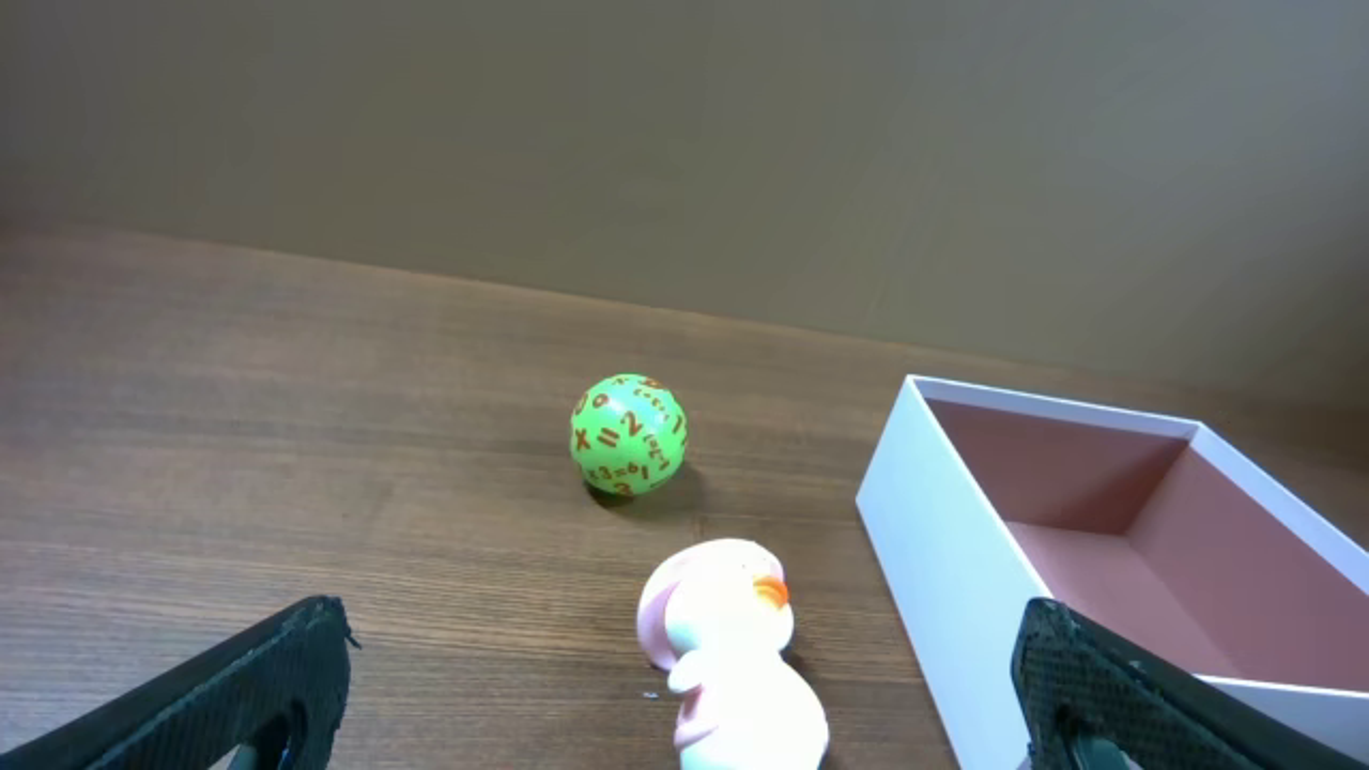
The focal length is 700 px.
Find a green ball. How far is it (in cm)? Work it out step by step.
Pixel: (629, 426)
Edge pixels: (600, 384), (656, 485)
Span in the image = √((656 - 600)² + (485 - 384)²) = 115 px
True span ≈ 6.0 cm
Depth = focal length · true span / span in the image = 700 · 6.0 / 115 = 36.5 cm
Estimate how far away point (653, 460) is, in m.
0.359
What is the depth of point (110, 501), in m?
0.308
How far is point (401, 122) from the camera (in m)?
0.520
